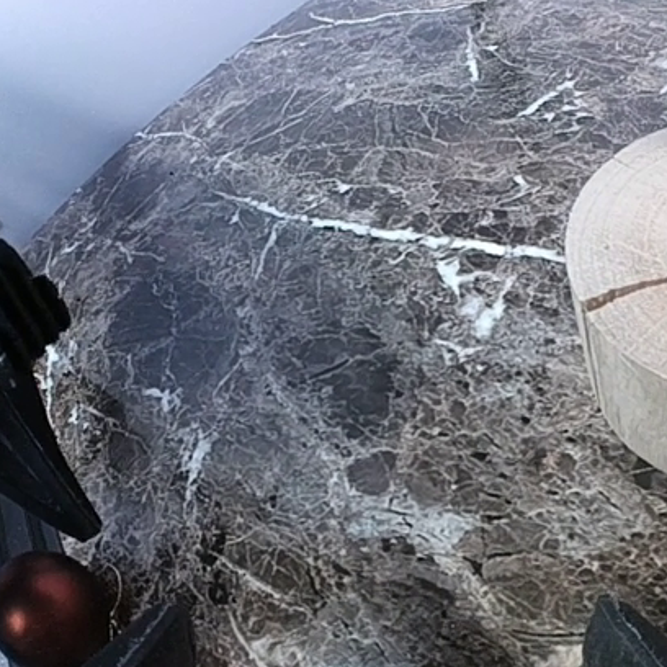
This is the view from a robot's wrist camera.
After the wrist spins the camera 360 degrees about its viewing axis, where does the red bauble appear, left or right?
left
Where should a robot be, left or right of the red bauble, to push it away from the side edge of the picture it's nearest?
left
